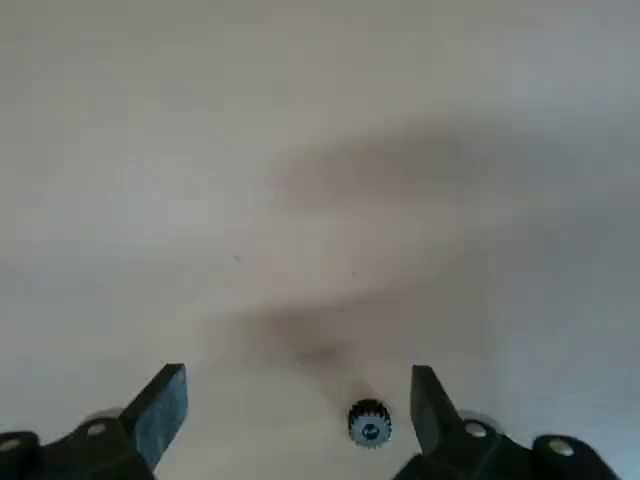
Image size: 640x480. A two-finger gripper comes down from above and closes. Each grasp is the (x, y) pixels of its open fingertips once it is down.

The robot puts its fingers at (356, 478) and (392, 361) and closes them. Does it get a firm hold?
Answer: Yes

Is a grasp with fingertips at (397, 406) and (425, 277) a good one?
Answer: No

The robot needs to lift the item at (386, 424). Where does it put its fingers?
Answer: [[325, 425], [411, 414]]

